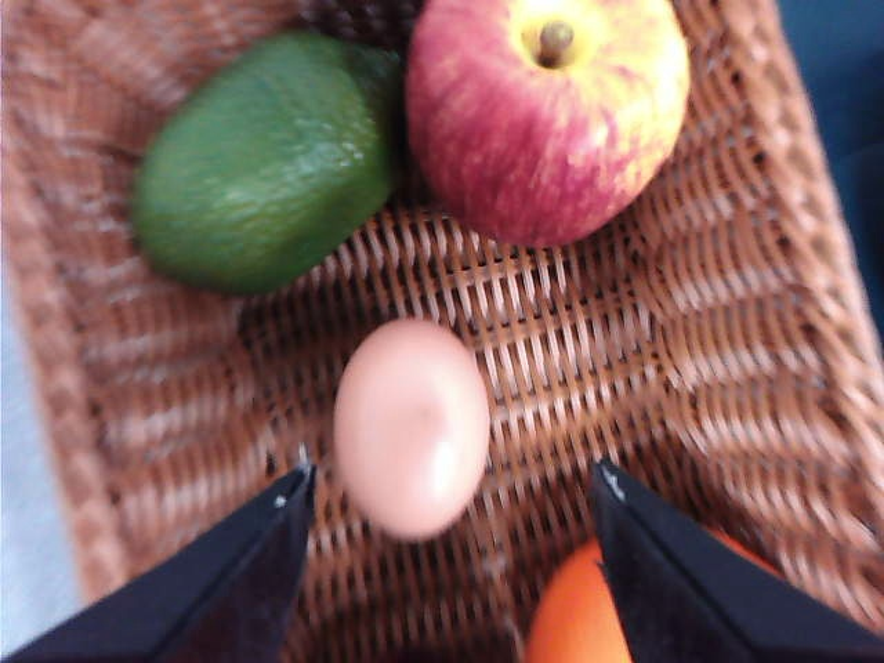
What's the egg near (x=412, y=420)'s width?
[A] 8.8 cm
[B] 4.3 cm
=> B
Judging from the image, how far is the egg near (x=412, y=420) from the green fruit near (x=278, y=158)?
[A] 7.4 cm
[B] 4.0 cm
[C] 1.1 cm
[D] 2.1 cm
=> A
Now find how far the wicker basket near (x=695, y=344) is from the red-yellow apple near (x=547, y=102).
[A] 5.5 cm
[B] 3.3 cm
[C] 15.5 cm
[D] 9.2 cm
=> D
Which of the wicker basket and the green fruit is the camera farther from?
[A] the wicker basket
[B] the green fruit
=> A
